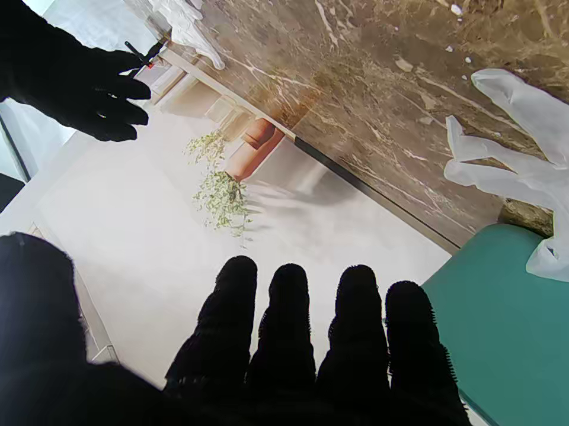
Query: i need the depth for the teal container wall at (530, 336)
Use centimeters. No need to be exact. Reply in plain English.
Result: 25 centimetres, roughly.
Query: i need the depth for the point at (463, 72)
Use centimeters. No need to be exact. Reply in plain English.
Result: 20 centimetres, roughly.
Query: i need the depth for the point at (341, 154)
Use centimeters. No need to be exact. Reply in plain English.
Result: 52 centimetres, roughly.
Query: i need the depth for the point at (464, 305)
Use centimeters. No need to be exact. Reply in plain English.
Result: 28 centimetres, roughly.
Query: i need the depth for the point at (454, 38)
Use centimeters. No need to be exact. Reply in plain English.
Result: 19 centimetres, roughly.
